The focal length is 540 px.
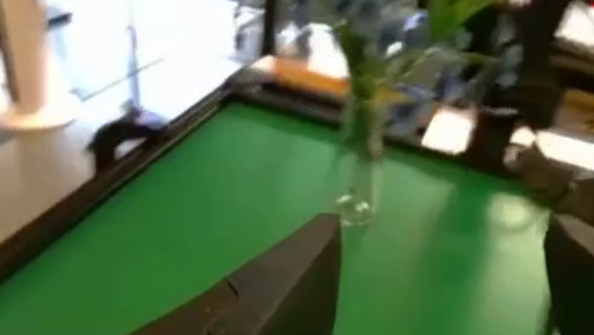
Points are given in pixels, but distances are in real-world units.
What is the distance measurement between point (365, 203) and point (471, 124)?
0.828 feet

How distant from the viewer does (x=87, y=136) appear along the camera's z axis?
2255 millimetres

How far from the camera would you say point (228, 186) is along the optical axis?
2.031 ft

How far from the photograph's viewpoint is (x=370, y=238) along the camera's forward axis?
563 mm

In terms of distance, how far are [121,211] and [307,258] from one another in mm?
518

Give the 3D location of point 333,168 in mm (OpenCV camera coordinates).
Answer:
(47, 1, 665)

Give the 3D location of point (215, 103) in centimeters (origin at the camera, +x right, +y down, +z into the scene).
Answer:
(-10.6, -8.7, 75.3)

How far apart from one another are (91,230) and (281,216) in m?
0.18

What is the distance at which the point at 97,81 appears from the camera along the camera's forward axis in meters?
2.64

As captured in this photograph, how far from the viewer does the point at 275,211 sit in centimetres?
58.9

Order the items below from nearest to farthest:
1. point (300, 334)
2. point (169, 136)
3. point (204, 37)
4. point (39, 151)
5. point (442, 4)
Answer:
point (300, 334) → point (442, 4) → point (169, 136) → point (39, 151) → point (204, 37)

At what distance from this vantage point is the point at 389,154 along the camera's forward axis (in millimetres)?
701

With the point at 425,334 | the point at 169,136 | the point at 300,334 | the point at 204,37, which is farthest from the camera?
the point at 204,37

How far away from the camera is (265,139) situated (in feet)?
2.32

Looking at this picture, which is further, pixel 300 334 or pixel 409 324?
pixel 409 324

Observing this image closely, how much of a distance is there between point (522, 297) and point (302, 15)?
1.108ft

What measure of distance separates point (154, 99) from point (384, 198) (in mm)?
2100

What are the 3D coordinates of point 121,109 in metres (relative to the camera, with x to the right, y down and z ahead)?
(-0.729, -0.248, 2.452)

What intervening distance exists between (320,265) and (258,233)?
0.48 m

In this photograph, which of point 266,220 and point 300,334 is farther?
point 266,220

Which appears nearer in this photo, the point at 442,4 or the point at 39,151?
the point at 442,4

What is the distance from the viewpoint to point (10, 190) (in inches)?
76.88

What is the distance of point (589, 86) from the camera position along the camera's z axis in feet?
3.02
